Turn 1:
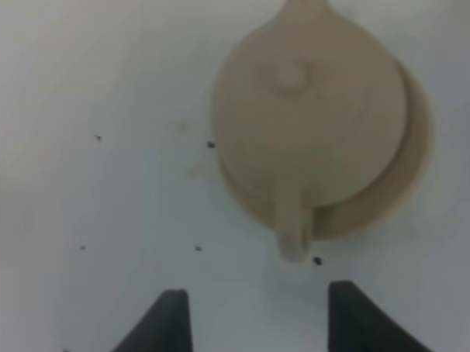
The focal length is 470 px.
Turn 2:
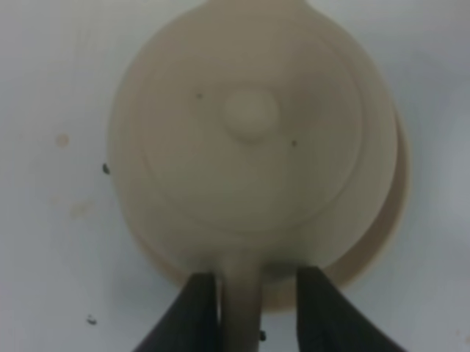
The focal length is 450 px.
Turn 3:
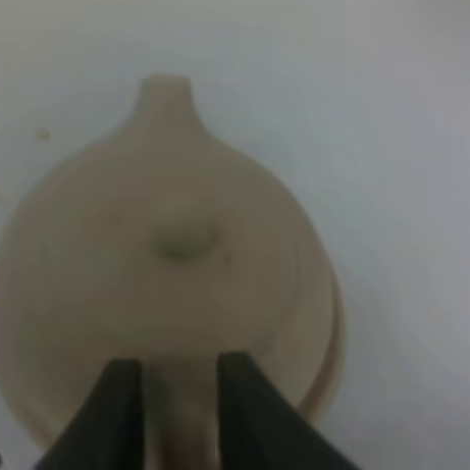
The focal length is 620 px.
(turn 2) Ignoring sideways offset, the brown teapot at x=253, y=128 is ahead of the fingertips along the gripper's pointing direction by 25 mm.
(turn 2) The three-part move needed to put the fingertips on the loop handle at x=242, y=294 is 1 mm to the left, 3 mm down and 1 mm forward.
